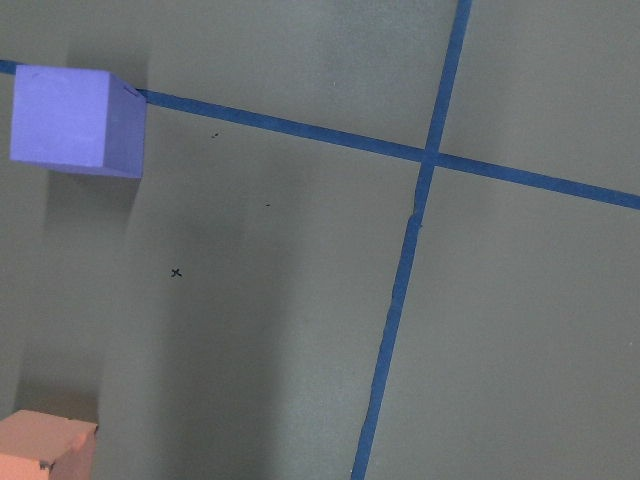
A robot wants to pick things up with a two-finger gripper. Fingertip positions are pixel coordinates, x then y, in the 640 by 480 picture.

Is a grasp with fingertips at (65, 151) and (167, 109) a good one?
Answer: No

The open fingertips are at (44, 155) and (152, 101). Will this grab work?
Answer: No

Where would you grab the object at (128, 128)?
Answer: [[69, 64], [92, 187]]

